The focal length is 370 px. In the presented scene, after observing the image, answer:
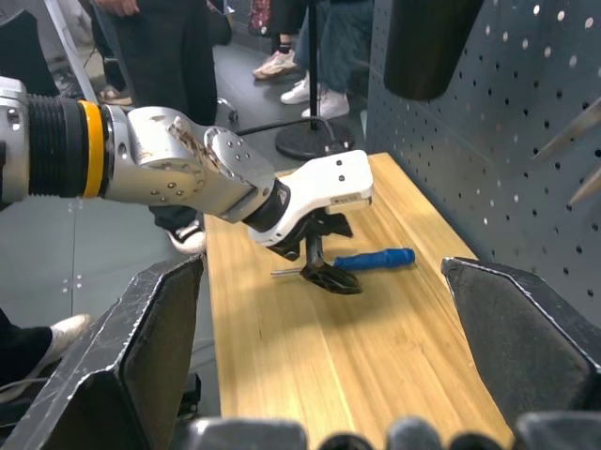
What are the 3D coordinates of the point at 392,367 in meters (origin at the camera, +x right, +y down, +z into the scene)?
(0.083, 0.123, 0.320)

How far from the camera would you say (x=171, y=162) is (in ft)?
0.812

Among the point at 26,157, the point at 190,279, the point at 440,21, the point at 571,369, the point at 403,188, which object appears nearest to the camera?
the point at 571,369

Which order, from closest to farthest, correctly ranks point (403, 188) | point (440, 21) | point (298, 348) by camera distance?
point (440, 21)
point (298, 348)
point (403, 188)

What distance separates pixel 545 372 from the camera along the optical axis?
6.6 cm

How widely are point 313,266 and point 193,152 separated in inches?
6.17

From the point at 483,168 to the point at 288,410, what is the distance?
0.996ft

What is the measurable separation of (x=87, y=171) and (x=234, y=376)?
0.657ft

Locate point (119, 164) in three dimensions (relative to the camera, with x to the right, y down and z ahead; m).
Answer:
(-0.113, -0.039, 0.236)

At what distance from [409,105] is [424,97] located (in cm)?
18.3

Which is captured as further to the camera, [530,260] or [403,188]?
[403,188]

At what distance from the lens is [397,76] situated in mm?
336

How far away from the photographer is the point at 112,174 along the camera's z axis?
239 mm

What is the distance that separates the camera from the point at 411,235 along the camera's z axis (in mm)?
443

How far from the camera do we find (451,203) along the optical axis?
1.493ft

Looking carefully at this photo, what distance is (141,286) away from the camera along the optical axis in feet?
0.251

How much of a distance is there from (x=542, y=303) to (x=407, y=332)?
11.55 inches

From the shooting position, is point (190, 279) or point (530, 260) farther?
point (530, 260)

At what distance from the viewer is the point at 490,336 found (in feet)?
0.272

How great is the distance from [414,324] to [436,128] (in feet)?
0.813

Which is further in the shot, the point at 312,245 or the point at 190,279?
the point at 312,245

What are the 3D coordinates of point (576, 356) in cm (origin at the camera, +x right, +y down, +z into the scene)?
(4.6, 2.2, 6.1)

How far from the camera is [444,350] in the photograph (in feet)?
1.087
